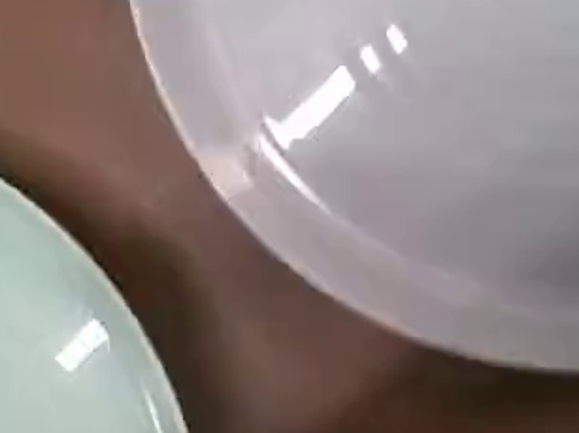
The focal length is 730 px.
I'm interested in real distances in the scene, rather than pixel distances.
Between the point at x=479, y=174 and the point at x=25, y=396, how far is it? 11.7 centimetres.
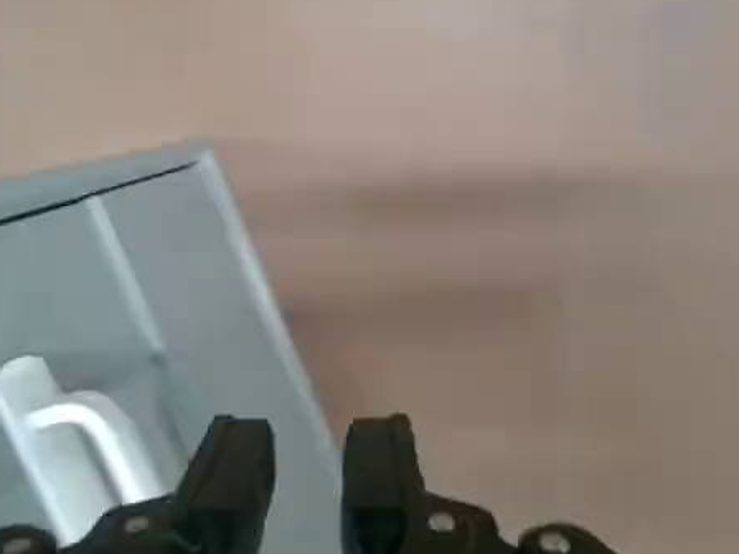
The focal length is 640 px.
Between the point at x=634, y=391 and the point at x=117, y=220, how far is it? 37.9 centimetres.
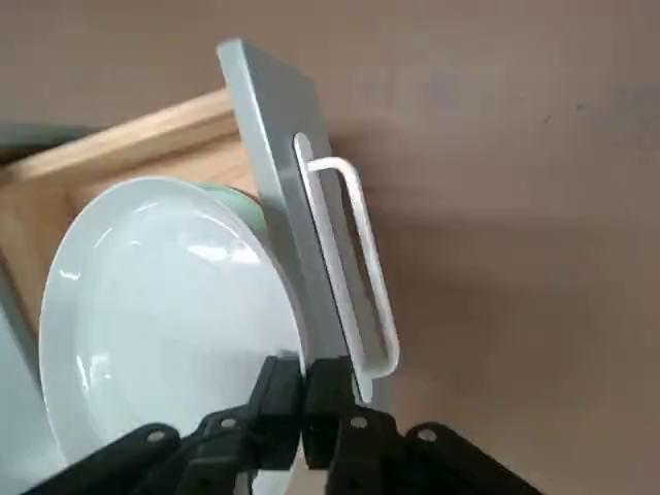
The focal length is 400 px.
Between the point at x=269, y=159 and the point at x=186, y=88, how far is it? 41.2 centimetres.
